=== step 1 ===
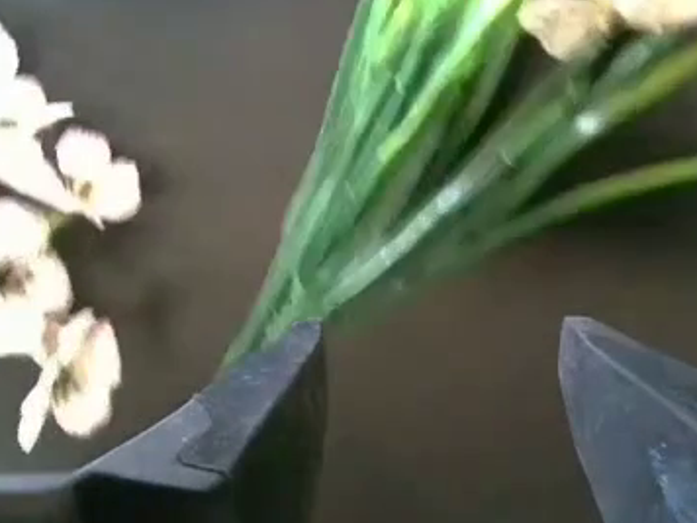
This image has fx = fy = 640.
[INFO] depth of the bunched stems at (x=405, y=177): 13.8 cm
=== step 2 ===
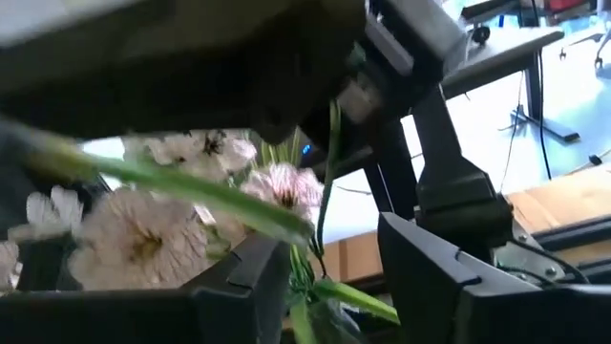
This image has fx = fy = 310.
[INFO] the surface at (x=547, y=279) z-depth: 33.0 cm
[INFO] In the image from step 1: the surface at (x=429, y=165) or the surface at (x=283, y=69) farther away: the surface at (x=283, y=69)
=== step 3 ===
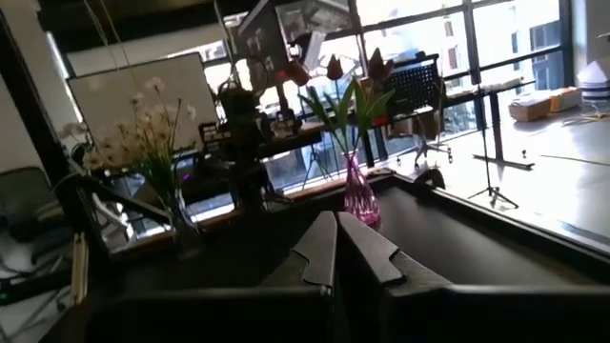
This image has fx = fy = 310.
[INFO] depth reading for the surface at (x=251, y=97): 59.7 cm
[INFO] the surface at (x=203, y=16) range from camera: 368.7 cm
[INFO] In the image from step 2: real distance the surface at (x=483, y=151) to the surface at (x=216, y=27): 243.5 cm
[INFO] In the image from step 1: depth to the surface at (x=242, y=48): 15.9 cm
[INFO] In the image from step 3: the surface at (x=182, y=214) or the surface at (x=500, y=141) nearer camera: the surface at (x=182, y=214)
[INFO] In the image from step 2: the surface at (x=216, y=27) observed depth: 6.3 cm
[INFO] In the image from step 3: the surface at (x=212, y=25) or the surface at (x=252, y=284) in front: the surface at (x=252, y=284)
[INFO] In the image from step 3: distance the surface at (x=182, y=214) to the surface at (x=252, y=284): 25.9 cm
